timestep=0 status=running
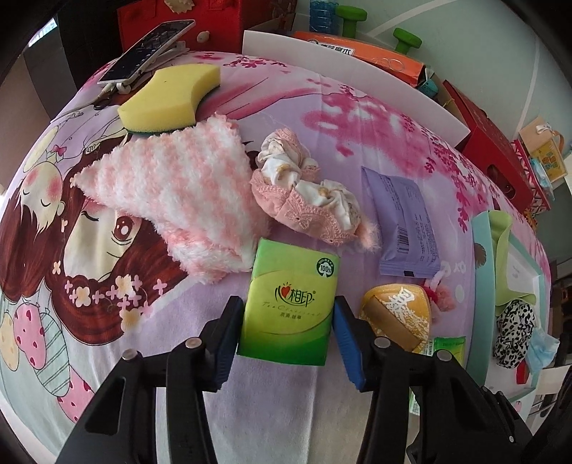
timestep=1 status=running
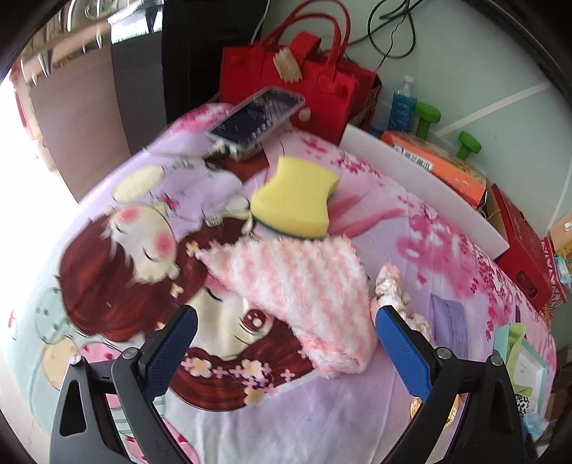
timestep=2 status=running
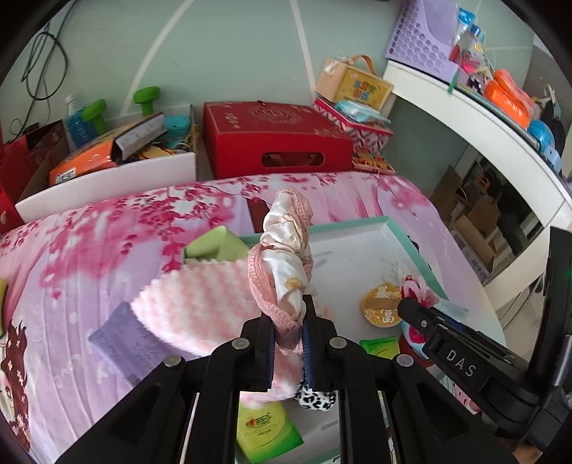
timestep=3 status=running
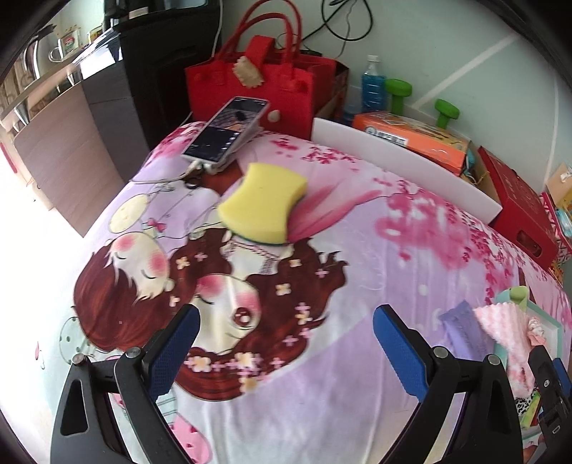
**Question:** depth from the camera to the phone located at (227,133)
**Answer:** ~297 millimetres

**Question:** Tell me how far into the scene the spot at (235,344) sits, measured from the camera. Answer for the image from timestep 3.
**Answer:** ~183 millimetres

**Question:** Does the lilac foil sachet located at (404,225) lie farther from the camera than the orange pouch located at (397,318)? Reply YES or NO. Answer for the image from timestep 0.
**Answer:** YES

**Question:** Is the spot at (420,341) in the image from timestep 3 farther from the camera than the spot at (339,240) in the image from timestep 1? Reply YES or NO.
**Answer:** NO

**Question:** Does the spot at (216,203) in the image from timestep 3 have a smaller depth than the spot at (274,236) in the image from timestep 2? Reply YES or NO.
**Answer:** NO

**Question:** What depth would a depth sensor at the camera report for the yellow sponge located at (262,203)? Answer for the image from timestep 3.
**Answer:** ~227 millimetres

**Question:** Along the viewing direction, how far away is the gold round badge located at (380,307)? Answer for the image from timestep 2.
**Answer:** ~215 millimetres

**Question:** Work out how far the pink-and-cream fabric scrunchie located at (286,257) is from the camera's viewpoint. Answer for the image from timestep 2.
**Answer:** ~108 millimetres

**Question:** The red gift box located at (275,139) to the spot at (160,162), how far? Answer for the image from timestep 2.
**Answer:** ~227 millimetres

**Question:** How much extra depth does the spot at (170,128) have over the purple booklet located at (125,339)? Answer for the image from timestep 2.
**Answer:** ~259 millimetres

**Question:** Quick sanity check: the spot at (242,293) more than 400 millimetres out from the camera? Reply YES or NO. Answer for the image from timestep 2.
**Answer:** NO

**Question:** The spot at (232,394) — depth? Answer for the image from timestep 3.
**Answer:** ~156 millimetres

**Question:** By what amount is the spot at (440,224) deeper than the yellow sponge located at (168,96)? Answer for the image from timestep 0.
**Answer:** ~52 millimetres

